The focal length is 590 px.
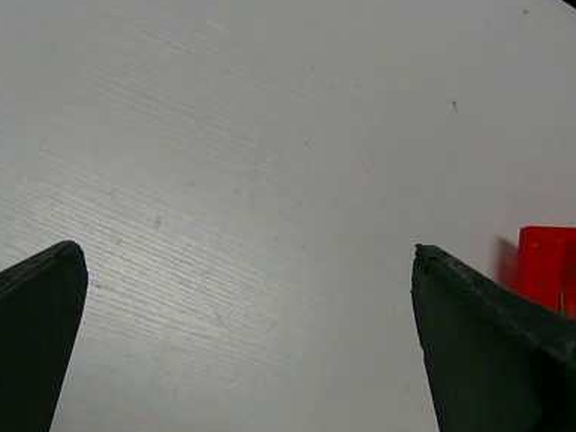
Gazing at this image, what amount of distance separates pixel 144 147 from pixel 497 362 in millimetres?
304

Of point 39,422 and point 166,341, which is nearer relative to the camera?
point 39,422

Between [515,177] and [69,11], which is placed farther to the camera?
[515,177]

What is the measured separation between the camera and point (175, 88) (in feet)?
1.251

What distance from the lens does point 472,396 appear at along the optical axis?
10.8 centimetres

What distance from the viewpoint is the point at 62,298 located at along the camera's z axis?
132 mm

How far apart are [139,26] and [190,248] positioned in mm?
152

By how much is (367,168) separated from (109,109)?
184mm

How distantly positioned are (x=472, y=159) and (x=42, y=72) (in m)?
0.322

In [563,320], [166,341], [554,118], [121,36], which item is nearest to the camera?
[563,320]

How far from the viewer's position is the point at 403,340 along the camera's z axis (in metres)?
0.409

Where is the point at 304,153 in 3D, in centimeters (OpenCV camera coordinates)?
(1.1, -4.4, 41.0)

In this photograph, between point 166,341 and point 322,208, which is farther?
point 322,208

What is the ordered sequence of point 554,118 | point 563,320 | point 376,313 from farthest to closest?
1. point 554,118
2. point 376,313
3. point 563,320

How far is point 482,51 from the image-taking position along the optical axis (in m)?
0.499

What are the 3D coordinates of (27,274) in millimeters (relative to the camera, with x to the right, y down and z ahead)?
(-52, 12, 116)

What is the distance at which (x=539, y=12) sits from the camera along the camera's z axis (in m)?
0.538

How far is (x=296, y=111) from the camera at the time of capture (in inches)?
16.30

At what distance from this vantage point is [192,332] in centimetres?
35.2

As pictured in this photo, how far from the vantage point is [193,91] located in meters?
0.386

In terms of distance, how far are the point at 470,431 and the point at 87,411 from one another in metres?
0.264

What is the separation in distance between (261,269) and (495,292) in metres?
0.275

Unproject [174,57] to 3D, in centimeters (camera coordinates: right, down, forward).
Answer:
(-7.6, -10.6, 38.6)
